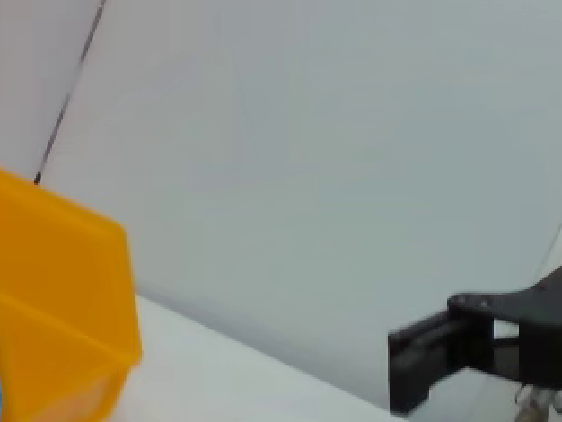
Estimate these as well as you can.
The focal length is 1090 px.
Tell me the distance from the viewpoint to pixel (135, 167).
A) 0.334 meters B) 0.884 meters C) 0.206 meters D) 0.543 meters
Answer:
B)
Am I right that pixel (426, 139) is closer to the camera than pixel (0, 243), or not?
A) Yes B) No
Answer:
B)
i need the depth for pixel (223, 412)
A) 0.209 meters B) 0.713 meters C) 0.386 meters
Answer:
B)
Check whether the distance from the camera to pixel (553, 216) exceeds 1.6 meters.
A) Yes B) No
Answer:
B)
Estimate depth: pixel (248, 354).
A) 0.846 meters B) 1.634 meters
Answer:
A)
